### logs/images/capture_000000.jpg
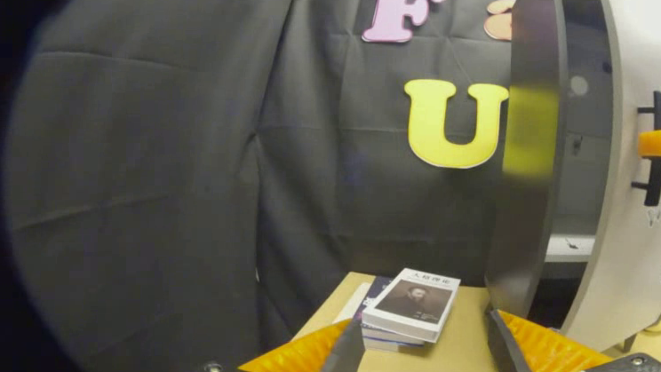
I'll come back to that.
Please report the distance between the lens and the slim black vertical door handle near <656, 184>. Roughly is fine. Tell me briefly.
About 15 cm.
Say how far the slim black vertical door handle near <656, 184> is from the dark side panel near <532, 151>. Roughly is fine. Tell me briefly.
The distance is about 30 cm.
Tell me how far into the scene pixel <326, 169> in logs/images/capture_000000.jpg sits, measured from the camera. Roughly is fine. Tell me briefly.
Its depth is about 101 cm.
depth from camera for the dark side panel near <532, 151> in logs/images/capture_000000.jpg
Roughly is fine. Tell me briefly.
Approximately 43 cm.
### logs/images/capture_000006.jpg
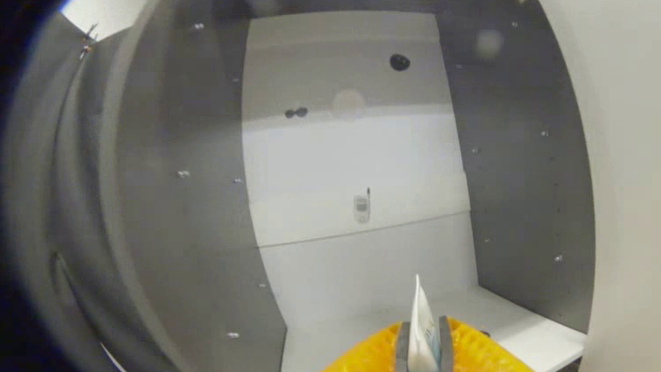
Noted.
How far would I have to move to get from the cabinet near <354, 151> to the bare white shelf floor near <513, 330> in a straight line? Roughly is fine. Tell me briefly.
About 39 cm, straight-line.
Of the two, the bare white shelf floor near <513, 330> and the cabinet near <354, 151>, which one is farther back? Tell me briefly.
That would be the cabinet.
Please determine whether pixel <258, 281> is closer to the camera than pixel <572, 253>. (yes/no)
no
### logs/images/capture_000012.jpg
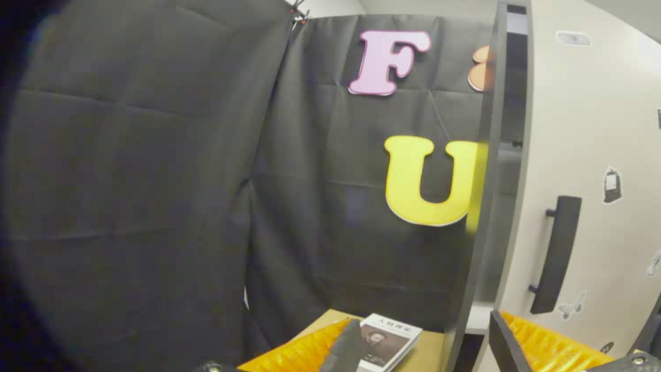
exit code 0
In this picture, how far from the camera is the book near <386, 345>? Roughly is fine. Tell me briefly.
63 cm.
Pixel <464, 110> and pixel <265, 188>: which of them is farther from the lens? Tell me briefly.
pixel <265, 188>
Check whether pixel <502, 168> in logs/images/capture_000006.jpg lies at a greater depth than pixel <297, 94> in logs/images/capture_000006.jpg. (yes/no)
no
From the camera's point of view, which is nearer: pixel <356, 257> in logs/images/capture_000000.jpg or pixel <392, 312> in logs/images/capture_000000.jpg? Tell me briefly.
Pixel <392, 312> in logs/images/capture_000000.jpg, by the look of it.
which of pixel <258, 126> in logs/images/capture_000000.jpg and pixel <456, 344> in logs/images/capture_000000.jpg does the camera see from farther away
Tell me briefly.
Looks like pixel <258, 126> in logs/images/capture_000000.jpg.
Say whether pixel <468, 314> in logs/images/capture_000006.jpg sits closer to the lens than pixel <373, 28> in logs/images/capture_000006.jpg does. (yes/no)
yes
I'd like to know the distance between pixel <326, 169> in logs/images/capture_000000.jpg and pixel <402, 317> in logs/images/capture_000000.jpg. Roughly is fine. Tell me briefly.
Just about 62 cm.
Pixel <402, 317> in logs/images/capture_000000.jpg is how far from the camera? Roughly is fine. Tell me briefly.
About 58 cm.
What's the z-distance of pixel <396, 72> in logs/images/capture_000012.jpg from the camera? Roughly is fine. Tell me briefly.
The camera is 101 cm from pixel <396, 72> in logs/images/capture_000012.jpg.
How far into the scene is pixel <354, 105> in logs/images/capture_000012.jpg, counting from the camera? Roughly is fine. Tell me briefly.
106 cm from the camera.
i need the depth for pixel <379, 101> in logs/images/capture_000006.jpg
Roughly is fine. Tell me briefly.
I'd say 47 cm.
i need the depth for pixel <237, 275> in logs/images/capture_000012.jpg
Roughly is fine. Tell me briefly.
Looks like 104 cm.
